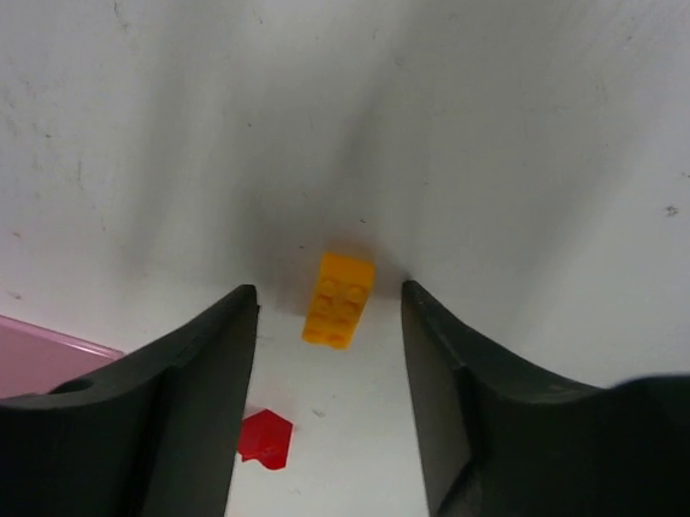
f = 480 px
Estimate the camera's range to the small orange brick. [meters] Digits only.
0.141
open gripper how much for the small orange brick? [meters] Digits only.
0.015
Find the distance between the pink tray and the camera. [meters] Digits only.
0.169
